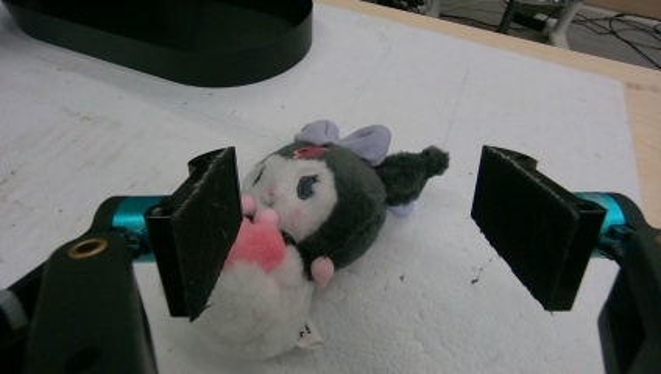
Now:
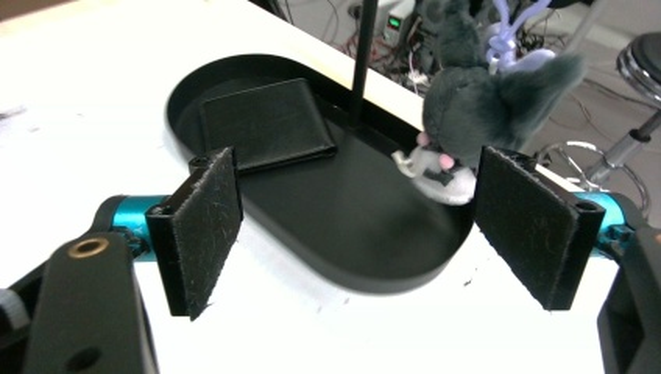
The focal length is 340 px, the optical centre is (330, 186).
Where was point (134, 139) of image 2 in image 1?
out of view
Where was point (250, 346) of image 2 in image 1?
[118, 137]
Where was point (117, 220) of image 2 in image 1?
on the gripper
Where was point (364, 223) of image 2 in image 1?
[223, 49]
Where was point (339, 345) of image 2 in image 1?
[206, 120]
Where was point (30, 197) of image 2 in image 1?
out of view
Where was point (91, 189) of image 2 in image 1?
out of view
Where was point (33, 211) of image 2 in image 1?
out of view
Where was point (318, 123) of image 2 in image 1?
out of view
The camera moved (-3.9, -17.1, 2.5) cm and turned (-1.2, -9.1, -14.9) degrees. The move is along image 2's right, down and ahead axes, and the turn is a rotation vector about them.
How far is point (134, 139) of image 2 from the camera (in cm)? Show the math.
In image 1: out of view, so can't triangulate
Depth ≈ 31.5 cm
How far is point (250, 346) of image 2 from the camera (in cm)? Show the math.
In image 1: (118, 137)
Lens distortion: small
Corrected for the turn = (118, 137) rotated by (1.2, 9.1, 14.9) degrees = (204, 91)
Disparity in y = 91 − 346 = -255 px
Pixels from centre = 91 − 186 = -95 px
Depth = (focal length × move down − pixels from centre × move ahead) / disparity = (340 × (-17.1) − (-95) × 2.5) / (-255) = (-5814 − (-237.5)) / (-255) = -5576.5 / (-255) = 21.9 cm
